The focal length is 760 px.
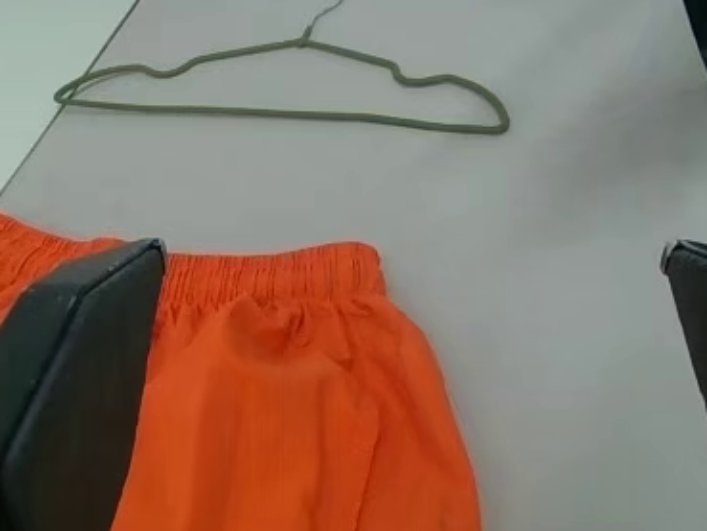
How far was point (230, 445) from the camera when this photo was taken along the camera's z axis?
0.886ft

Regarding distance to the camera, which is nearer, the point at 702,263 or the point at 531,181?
the point at 702,263

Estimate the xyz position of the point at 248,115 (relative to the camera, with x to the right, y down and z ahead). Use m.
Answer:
(-0.063, -0.089, 0.446)

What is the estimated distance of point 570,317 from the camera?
30.3cm

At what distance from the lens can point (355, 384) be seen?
286 mm

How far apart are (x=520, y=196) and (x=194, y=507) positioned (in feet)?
0.659

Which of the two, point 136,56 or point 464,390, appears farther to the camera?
point 136,56

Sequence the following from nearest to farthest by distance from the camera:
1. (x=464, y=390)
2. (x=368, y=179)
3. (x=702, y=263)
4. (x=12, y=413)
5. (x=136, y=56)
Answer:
1. (x=12, y=413)
2. (x=702, y=263)
3. (x=464, y=390)
4. (x=368, y=179)
5. (x=136, y=56)

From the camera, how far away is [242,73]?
481mm

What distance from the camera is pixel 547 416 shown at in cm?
27.6

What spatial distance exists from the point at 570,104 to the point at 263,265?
0.189 metres

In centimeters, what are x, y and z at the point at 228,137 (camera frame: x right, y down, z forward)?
(-7.2, -7.5, 43.4)

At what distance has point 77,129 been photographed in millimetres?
466

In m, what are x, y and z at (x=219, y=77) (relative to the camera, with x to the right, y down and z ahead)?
(-0.086, -0.121, 0.481)

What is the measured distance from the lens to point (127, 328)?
9.1 centimetres

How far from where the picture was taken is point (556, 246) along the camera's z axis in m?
0.331

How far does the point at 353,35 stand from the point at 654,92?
0.194 meters

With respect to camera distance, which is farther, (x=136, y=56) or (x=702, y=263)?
(x=136, y=56)

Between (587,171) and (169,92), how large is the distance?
26.6 centimetres

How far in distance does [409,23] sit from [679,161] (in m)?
0.211

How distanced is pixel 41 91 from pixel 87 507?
0.492 metres

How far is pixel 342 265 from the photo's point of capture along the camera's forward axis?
32.8cm

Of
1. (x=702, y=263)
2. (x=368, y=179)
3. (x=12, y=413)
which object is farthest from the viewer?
(x=368, y=179)
